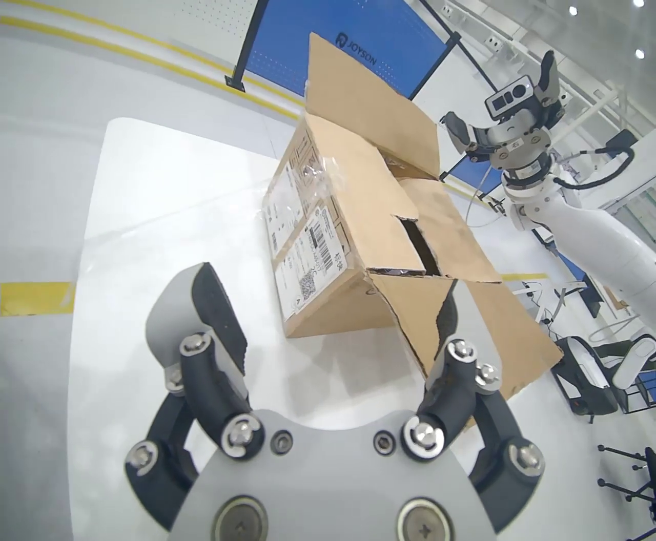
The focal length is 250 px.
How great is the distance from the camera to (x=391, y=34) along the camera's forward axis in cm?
173.1

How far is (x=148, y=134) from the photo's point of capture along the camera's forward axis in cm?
34.9

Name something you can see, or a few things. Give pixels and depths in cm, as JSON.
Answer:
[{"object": "labelled box", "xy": [359, 214], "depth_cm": 23.8}]

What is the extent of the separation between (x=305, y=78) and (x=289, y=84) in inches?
5.30

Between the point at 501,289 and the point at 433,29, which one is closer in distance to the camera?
the point at 501,289

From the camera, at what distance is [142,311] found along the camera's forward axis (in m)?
0.236

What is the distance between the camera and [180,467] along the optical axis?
0.063 meters

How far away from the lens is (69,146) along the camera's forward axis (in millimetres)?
894

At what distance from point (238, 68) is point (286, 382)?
2197 millimetres

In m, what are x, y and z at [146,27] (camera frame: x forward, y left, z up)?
(1.364, 1.179, 1.511)

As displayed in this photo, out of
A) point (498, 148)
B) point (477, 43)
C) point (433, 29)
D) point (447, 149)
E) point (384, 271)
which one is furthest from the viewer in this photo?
point (477, 43)

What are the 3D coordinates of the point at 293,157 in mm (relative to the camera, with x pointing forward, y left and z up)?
(315, 54, 147)

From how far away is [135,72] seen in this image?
1303 millimetres

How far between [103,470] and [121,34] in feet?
7.428

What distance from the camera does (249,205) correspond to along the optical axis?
0.393 metres

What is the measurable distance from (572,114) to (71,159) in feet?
23.777

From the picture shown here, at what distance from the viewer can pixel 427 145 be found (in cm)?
46.0

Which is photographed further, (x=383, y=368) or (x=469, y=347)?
(x=383, y=368)
